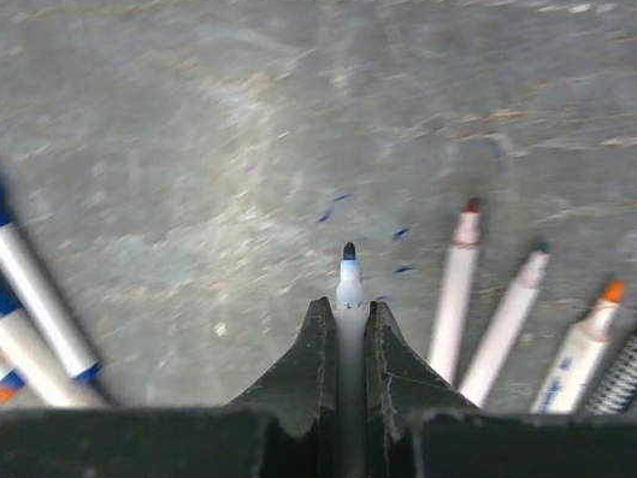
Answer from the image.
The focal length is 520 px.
Q1. Compute the depth of the spot at pixel <538, 236> in camera coordinates. Measure in mm.
A1. approx. 173 mm

Q2. How far does the camera sit from the spot at pixel <114, 200>, in mm?
A2. approx. 207 mm

Q3. From the camera, how far is the spot at pixel <428, 177>, in mm?
A3. approx. 177 mm

Q4. distance camera the spot at pixel <102, 372>
Measure in mm.
A4. approx. 232 mm

Q5. How far from the camera would you say the spot at pixel <260, 16> is, in mm?
A5. approx. 176 mm

Q6. How far does the camera sit from the spot at pixel <519, 195>, in mm?
A6. approx. 171 mm

Q7. How far from the camera would you say the spot at pixel <270, 4> is, in mm?
A7. approx. 174 mm

